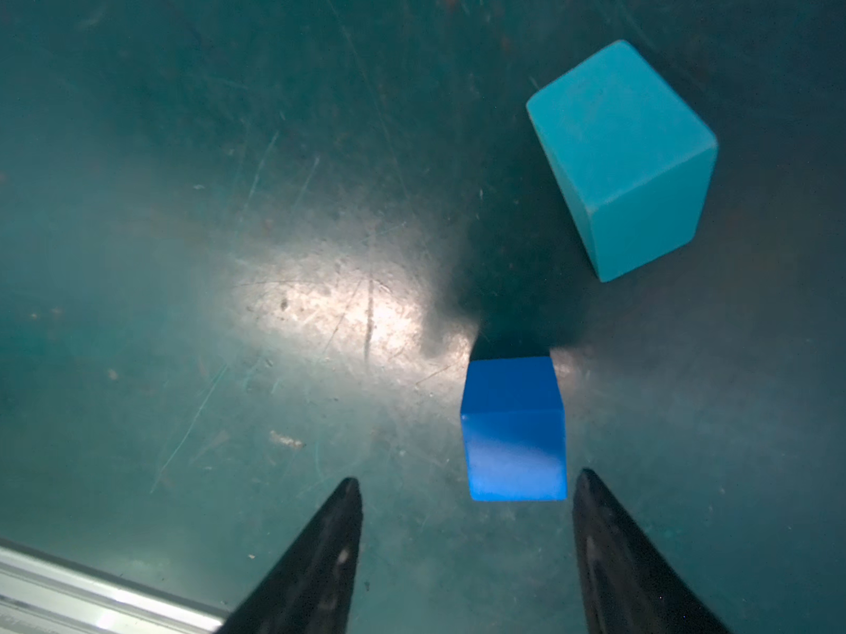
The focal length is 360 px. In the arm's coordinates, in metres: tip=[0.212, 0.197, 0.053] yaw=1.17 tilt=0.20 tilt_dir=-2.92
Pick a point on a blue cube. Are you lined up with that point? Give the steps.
Blue cube: pixel (516, 428)
Where the gripper would land: (459, 457)
Offset right in the image ≈ 0.016 m
Offset up in the image ≈ 0.011 m
Image right, in the arm's axes = (cos(yaw), sin(yaw)) = (cos(1.17), sin(1.17)) = (0.390, 0.921)
Image up, in the arm's axes = (-sin(yaw), cos(yaw)) = (-0.921, 0.390)
Move = offset right × image right + offset up × image up = 0.016 × (0.390, 0.921) + 0.011 × (-0.921, 0.390) = (-0.004, 0.019) m
Target = tip + move = (0.212, 0.197) + (-0.004, 0.019) = (0.208, 0.216) m
Length of the move = √((-0.004)² + 0.019²) = 0.019 m
Lined up (within 0.02 m)? 0.019 < 0.02, so yes
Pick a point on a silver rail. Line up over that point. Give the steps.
Silver rail: pixel (57, 576)
Where the gripper would land: (459, 457)
Offset right in the image ≈ -0.228 m
Offset up in the image ≈ -0.125 m
Image right, in the arm's axes = (cos(yaw), sin(yaw)) = (cos(1.17), sin(1.17)) = (0.390, 0.921)
Image up, in the arm's axes = (-sin(yaw), cos(yaw)) = (-0.921, 0.390)
Move = offset right × image right + offset up × image up = -0.228 × (0.390, 0.921) + (-0.125) × (-0.921, 0.390) = (0.026, -0.259) m
Target = tip + move = (0.212, 0.197) + (0.026, -0.259) = (0.238, -0.062) m
Length of the move = √(0.026² + (-0.259)²) = 0.260 m
Lined up to begin with (within 0.02 m)? 0.260 ≥ 0.02, so no
